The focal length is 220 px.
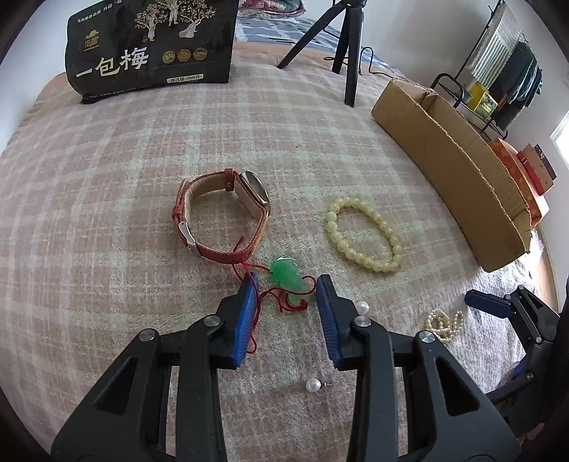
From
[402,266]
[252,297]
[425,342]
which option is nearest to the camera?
[425,342]

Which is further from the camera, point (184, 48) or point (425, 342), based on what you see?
point (184, 48)

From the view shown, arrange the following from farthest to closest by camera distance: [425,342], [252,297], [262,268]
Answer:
[262,268] → [252,297] → [425,342]

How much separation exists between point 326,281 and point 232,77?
0.892ft

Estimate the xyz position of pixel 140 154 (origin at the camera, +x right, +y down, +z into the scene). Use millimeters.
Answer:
(-120, -58, 147)

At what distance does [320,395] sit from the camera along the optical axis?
97 millimetres

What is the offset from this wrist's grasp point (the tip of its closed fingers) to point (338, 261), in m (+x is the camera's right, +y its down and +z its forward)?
(0.036, -0.010, 0.010)

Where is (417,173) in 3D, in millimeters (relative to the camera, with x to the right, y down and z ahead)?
(152, -59, 214)

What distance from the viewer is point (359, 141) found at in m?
0.213

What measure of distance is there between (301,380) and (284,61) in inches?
15.69

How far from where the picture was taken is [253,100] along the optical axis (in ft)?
0.698

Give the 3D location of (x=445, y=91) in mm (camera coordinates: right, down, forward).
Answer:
(1603, -1332, 1444)

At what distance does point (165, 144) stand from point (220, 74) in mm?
132

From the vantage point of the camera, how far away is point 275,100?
0.221 metres

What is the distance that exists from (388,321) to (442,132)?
0.185 m

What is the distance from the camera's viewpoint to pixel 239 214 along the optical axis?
14.2 centimetres

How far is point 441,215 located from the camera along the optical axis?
0.191 m

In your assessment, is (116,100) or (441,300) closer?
(441,300)

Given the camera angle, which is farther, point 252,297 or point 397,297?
point 397,297

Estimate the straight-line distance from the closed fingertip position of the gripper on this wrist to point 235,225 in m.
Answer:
0.047

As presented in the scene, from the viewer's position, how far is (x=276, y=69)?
274 mm

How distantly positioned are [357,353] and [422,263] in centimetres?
12.8

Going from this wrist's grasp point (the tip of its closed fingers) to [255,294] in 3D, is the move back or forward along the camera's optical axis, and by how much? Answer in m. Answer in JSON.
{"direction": "back", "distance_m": 0.022}

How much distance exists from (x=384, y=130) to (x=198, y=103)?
22.5 centimetres

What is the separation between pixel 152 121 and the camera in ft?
0.552

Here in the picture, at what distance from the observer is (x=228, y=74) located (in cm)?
22.0

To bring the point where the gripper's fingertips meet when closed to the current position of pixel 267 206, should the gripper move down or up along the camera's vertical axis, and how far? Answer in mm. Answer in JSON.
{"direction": "up", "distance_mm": 45}
